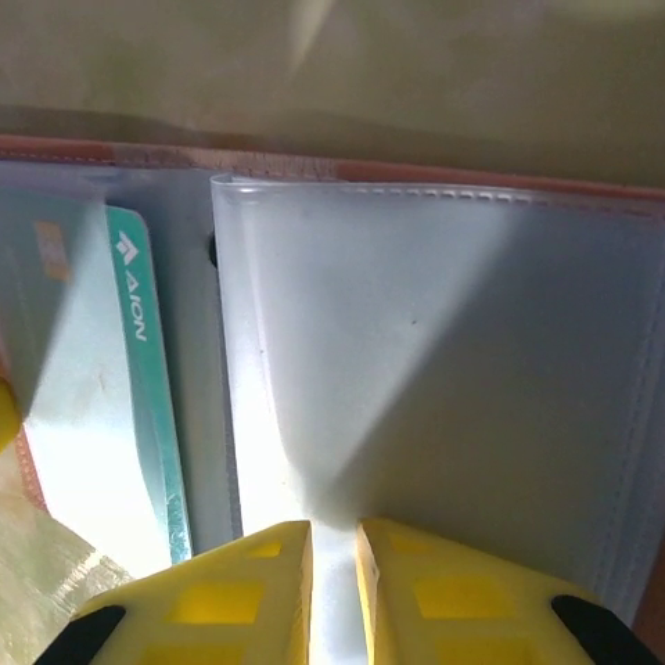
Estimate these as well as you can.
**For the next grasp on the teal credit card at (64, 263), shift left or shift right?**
left

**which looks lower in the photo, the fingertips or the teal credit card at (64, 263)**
the fingertips

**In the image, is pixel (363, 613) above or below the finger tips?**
below

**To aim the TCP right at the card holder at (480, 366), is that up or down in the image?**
up

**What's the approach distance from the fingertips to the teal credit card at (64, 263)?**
2.7 cm

